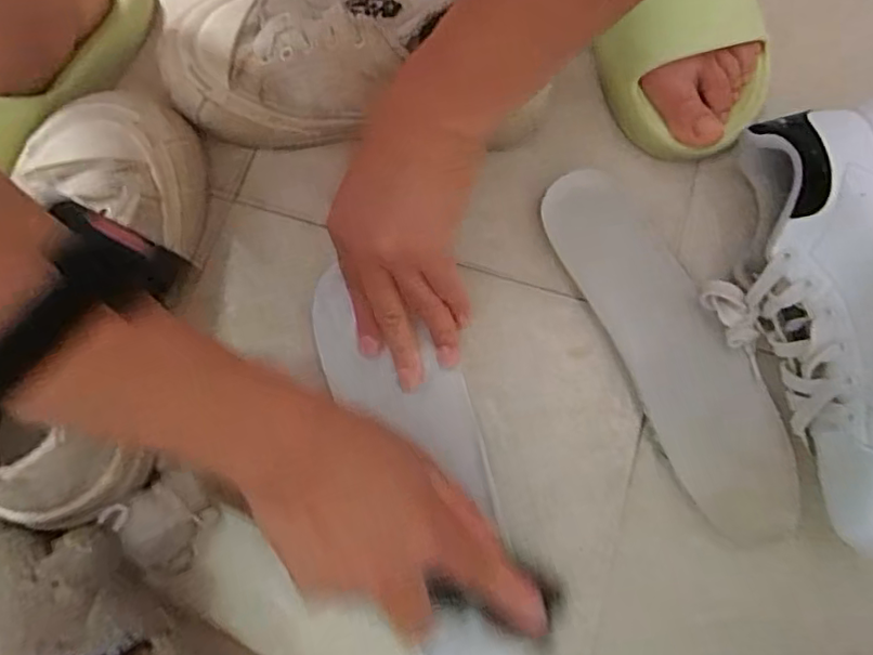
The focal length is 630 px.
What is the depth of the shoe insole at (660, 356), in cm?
39.7
